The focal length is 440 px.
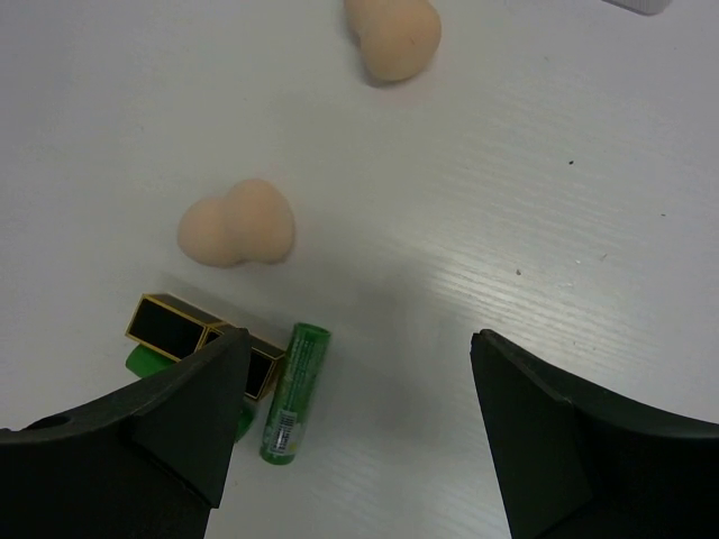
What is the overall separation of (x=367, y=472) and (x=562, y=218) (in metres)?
0.158

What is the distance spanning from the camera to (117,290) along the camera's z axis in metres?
0.235

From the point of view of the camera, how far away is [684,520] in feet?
0.184

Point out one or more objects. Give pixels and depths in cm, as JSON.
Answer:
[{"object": "gold-black tube", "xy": [185, 331], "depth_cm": 20.9}, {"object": "green tube", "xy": [296, 393], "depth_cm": 20.9}]

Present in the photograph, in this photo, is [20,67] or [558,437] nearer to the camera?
[558,437]

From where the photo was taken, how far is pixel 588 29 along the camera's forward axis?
0.217 meters

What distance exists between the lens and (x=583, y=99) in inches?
8.52

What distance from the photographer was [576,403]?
8.4 cm

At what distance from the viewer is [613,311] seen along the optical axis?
0.696 feet

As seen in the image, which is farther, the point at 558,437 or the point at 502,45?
the point at 502,45

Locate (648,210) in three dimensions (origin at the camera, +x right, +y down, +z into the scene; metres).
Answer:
(0.136, -0.031, 0.212)

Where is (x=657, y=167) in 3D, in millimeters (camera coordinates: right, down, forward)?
(141, -52, 212)

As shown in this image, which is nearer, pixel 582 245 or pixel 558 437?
pixel 558 437

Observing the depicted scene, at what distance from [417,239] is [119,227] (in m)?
0.159

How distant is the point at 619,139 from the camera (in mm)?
214

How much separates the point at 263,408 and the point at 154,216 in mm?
117

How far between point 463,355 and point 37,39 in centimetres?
28.8

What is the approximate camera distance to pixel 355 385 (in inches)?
8.75
